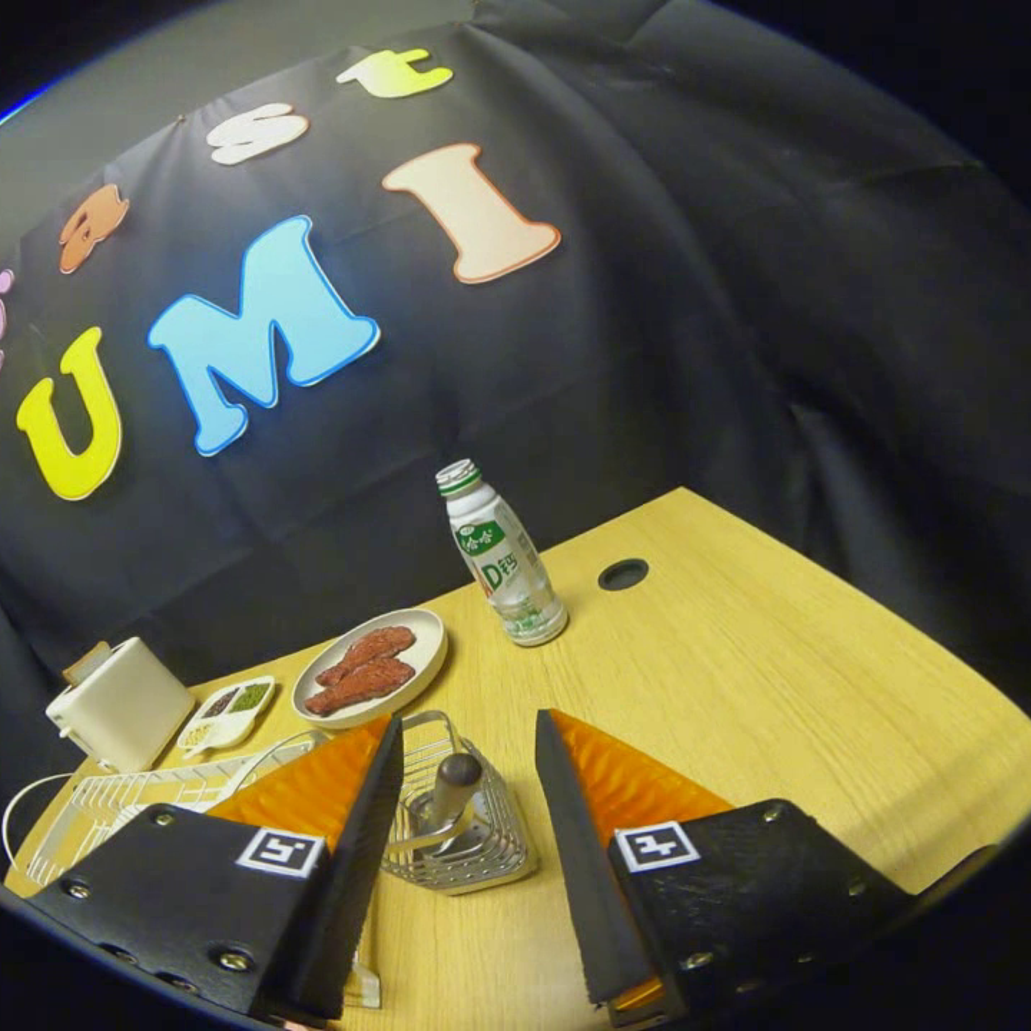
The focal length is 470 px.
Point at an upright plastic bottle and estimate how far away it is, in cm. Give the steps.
Location: (506, 556)
Opposite edges: (468, 569), (531, 536)
Apparent span = √((531 − 468)² + (569 − 536)²) = 71 px
Physical span ≈ 6.0 cm
Depth = focal length × physical span ÷ apparent span = 470 × 6.0 ÷ 71 = 39.7 cm
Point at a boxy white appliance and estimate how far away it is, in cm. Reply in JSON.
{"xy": [119, 703], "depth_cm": 47.5}
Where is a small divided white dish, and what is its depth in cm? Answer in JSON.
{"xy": [228, 715], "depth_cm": 51.7}
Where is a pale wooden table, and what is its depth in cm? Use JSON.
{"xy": [761, 688], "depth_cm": 23.8}
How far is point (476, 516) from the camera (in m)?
0.37
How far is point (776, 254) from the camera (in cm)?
39.1
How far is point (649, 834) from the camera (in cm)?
6.5
